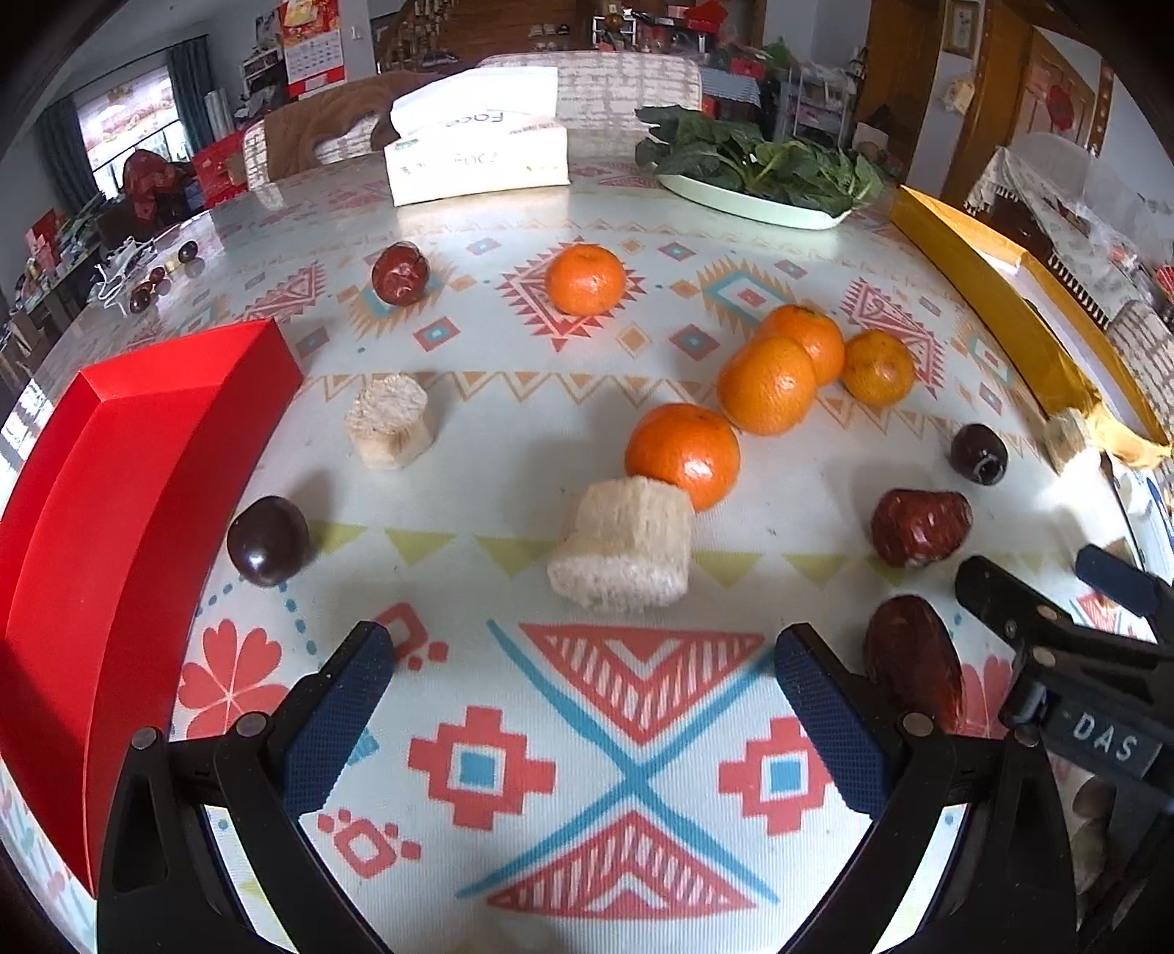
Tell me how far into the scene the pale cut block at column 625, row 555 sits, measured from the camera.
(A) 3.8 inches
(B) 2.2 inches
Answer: A
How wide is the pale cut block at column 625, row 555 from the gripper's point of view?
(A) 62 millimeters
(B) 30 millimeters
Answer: B
